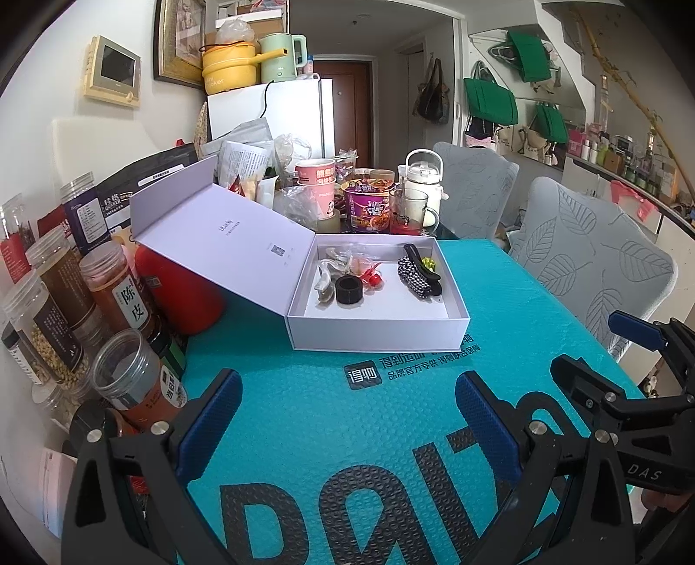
The camera sees the white box located at (378,335) at a depth of 32 cm.
The camera sees the red container located at (183,291) at a depth of 32 cm.
Ranking the cups located at (322,187) and the red bow located at (372,278) by depth, the farther comes out as the cups.
The checked hair clip located at (413,274) is at a depth of 42 cm.
Out of point (323,298) and point (489,158), closest to the camera is point (323,298).
Looking through the camera, point (377,107) is about 313 cm away.
Looking through the camera, point (408,115) is about 256 cm away.
Point (429,324) appears at a camera distance of 30 cm.
